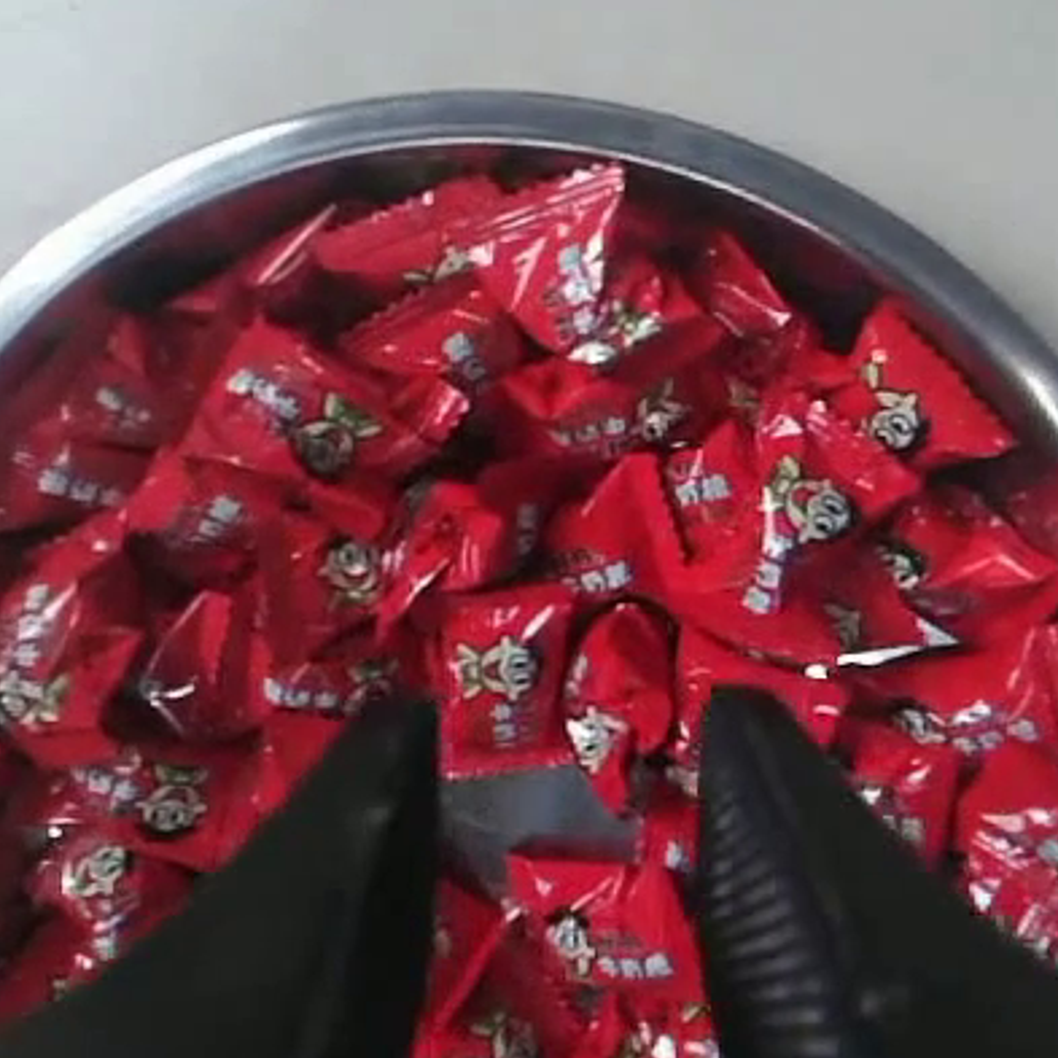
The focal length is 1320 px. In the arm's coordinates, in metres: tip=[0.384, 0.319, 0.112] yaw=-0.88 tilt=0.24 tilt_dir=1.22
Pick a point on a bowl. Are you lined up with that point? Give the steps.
Bowl: pixel (200, 208)
Where the gripper would land: (646, 518)
Offset right in the picture ≈ -0.072 m
Offset up in the picture ≈ 0.052 m
Picture right, in the arm's axes = (cos(yaw), sin(yaw)) = (cos(-0.88), sin(-0.88)) = (0.637, -0.771)
Picture up, in the arm's axes = (-sin(yaw), cos(yaw)) = (0.771, 0.637)
Move = offset right × picture right + offset up × picture up = -0.072 × (0.637, -0.771) + 0.052 × (0.771, 0.637) = (-0.006, 0.089) m
Target = tip + move = (0.384, 0.319) + (-0.006, 0.089) = (0.378, 0.408) m
Length of the move = √((-0.006)² + 0.089²) = 0.089 m
Lined up (within 0.02 m)? 0.089 ≥ 0.02, so no
